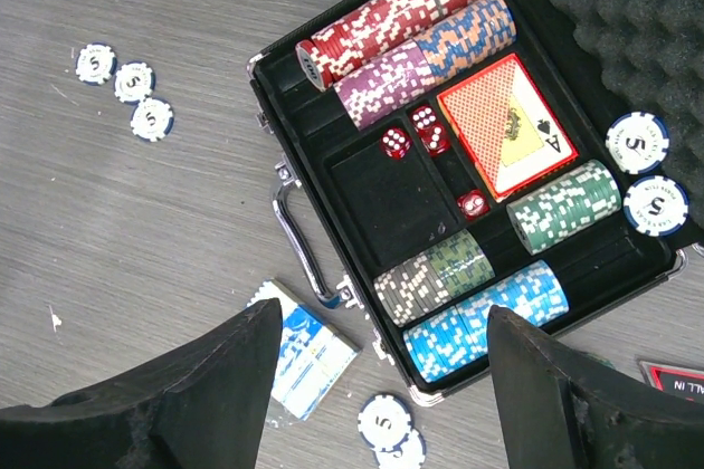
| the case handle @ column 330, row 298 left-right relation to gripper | left |
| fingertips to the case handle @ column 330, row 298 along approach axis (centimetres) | 13.4 |
